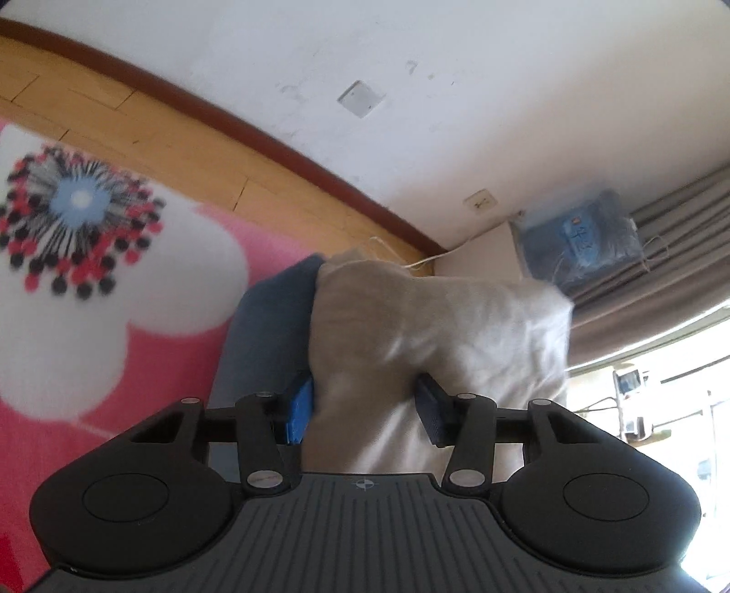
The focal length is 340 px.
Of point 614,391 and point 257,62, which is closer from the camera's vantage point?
point 257,62

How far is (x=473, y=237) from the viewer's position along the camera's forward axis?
46.11 inches

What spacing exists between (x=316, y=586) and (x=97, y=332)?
0.584 ft

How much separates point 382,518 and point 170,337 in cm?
17.0

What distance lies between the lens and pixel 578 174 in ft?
2.658

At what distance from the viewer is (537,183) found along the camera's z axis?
34.81 inches

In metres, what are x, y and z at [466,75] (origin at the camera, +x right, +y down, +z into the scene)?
(0.247, -0.522, 0.654)

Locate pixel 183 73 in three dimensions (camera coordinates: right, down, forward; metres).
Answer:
(-0.475, -0.594, 0.667)

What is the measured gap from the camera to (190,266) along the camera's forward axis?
0.659 ft

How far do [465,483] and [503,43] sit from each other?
834 mm

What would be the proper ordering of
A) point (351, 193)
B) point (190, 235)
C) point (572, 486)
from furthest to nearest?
point (351, 193), point (190, 235), point (572, 486)

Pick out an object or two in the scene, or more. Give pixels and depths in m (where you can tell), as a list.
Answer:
- blue denim garment (265, 338)
- white wall (411, 91): 0.721 m
- wooden floor (151, 132)
- white cabinet (484, 256): 1.128 m
- bunched beige garment (438, 329)
- blue wrapped package (584, 233): 0.863 m

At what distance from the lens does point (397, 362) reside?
0.444 feet

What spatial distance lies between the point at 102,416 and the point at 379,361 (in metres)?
0.150

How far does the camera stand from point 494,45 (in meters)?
0.566

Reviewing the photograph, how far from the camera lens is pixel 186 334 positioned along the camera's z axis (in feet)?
0.606

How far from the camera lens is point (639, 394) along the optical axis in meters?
1.017

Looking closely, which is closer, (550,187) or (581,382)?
(550,187)
